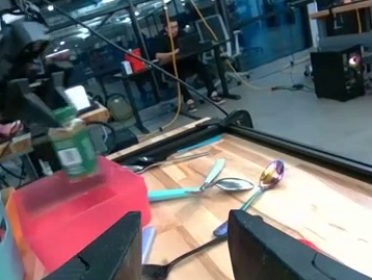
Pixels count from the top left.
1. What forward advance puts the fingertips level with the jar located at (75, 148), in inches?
14.4 inches
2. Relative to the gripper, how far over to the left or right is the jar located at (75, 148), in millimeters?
left 131 millimeters
